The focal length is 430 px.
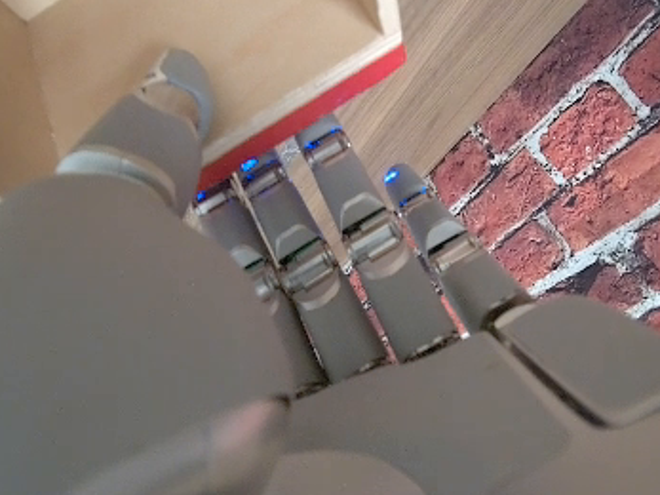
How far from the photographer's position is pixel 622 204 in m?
0.42

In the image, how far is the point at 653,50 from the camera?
38.1cm

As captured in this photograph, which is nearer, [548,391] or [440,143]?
[548,391]

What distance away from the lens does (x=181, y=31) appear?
14.1cm

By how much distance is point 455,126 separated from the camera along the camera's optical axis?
19.74 inches

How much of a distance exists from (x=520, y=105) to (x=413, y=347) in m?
0.46

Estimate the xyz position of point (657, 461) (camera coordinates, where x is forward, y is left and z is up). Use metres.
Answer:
(0.050, -0.040, -0.024)

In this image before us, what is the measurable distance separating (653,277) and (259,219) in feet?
1.47

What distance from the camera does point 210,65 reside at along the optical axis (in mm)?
134

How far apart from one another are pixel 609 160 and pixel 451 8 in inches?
9.12

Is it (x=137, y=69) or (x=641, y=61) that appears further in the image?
(x=641, y=61)

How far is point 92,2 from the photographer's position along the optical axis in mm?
153

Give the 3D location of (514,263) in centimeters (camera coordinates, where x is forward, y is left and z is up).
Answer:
(52.0, -23.2, -1.9)

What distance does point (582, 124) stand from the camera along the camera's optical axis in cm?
43.5

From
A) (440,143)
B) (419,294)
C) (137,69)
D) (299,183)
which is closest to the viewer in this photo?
(419,294)

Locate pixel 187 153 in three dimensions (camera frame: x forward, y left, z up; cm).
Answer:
(9.2, 3.0, 1.8)

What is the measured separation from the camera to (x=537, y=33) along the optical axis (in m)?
0.42

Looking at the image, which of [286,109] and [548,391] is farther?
[286,109]

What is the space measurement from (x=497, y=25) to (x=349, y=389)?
1.292ft

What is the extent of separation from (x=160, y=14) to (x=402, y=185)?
0.09m

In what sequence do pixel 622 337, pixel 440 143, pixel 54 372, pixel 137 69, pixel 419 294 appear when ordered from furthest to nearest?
pixel 440 143 > pixel 137 69 > pixel 419 294 > pixel 622 337 > pixel 54 372

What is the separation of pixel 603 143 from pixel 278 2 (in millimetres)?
416

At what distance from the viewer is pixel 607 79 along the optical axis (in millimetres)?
413
